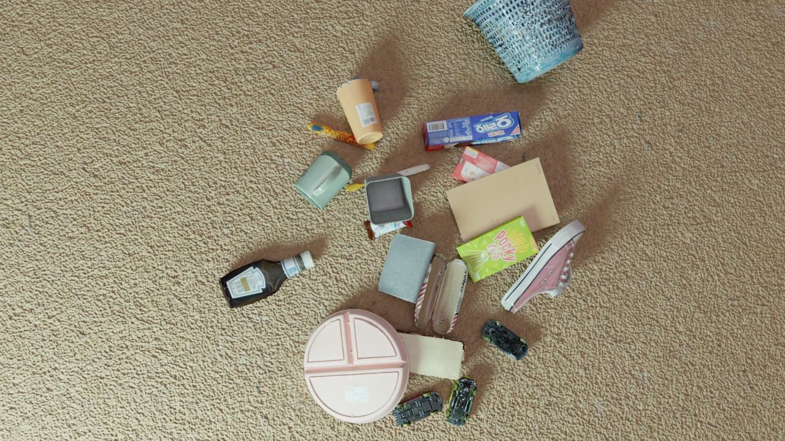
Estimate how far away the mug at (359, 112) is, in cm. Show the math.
Edge pixels: (351, 80), (372, 143)
Physical size across the line of sight: about 14.2 cm
Size in the image = sqrt((372 - 351)^2 + (143 - 80)^2) = 66 px
Focal length: about 560 px
Depth = focal length * physical size / size in the image = 560 * 14.2 / 66 = 120.5 cm
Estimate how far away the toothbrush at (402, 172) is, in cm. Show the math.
Edge pixels: (345, 190), (430, 166)
Physical size across the line of sight: about 19.1 cm
Size in the image = sqrt((430 - 345)^2 + (190 - 166)^2) = 88 px
Depth = focal length * physical size / size in the image = 560 * 19.1 / 88 = 121.5 cm
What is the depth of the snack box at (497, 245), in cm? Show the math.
Edge pixels: (466, 265), (532, 233)
Physical size across the line of sight: about 15.5 cm
Size in the image = sqrt((532 - 466)^2 + (265 - 233)^2) = 73 px
Depth = focal length * physical size / size in the image = 560 * 15.5 / 73 = 118.9 cm
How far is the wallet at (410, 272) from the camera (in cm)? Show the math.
Edge pixels: (415, 237), (395, 297)
Physical size across the line of sight: about 13.1 cm
Size in the image = sqrt((415 - 395)^2 + (297 - 237)^2) = 63 px
Depth = focal length * physical size / size in the image = 560 * 13.1 / 63 = 116.4 cm
